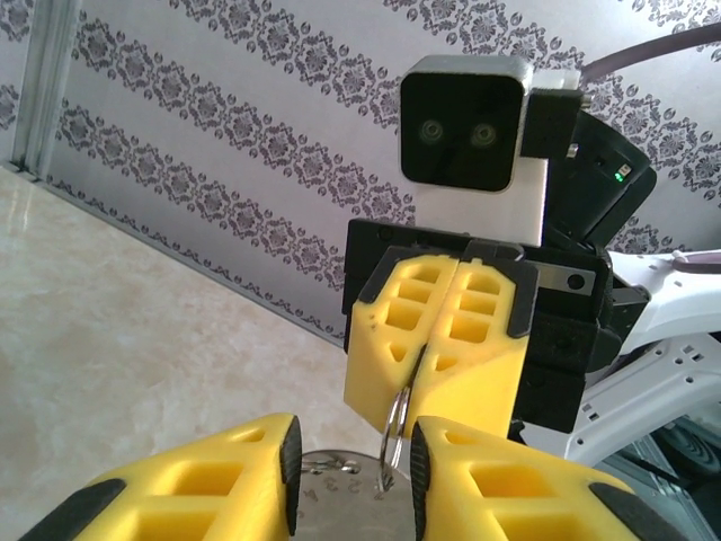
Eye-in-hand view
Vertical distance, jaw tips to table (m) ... 0.316
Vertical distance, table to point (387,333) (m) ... 0.322
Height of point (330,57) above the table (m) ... 0.349
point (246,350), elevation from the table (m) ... 0.000
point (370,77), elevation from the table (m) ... 0.352
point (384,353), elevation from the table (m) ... 0.320
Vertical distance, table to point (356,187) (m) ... 0.207
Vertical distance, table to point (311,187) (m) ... 0.173
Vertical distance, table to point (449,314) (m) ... 0.333
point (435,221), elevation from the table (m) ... 0.337
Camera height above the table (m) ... 0.381
